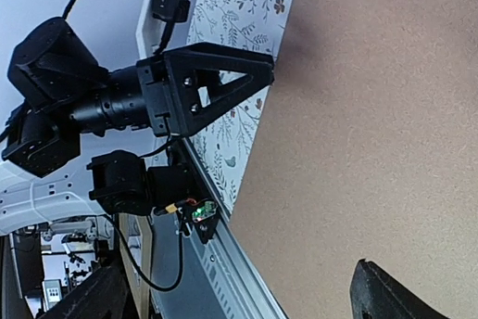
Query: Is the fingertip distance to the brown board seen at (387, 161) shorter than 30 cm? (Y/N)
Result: Y
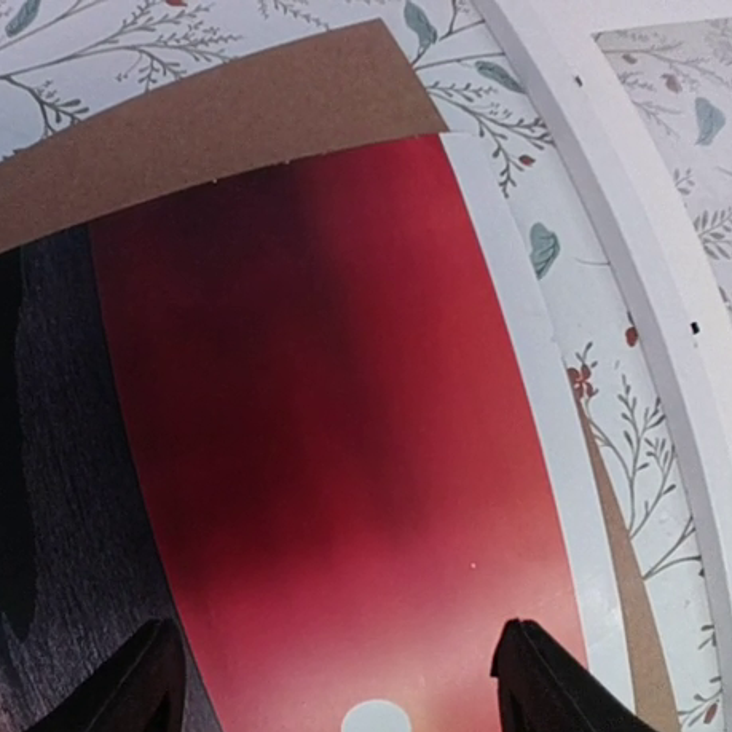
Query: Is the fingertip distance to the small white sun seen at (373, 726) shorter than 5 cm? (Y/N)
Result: N
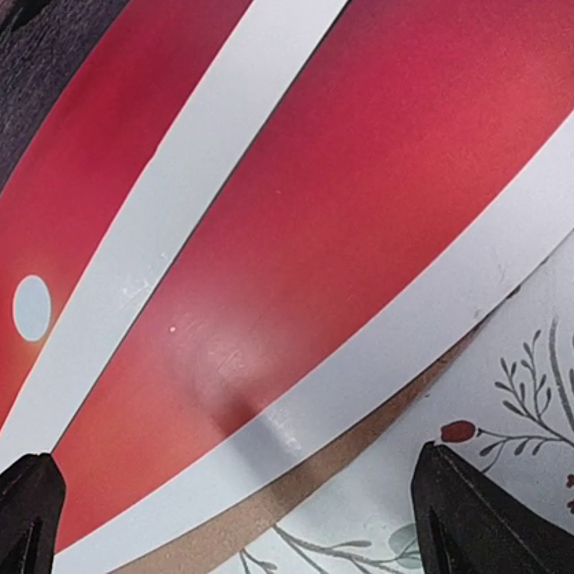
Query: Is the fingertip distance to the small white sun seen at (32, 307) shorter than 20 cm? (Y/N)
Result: Y
